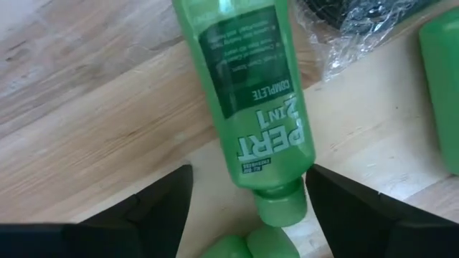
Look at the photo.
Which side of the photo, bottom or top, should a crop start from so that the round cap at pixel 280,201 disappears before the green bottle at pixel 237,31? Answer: Bottom
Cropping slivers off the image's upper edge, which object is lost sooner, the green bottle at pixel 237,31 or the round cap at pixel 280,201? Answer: The green bottle
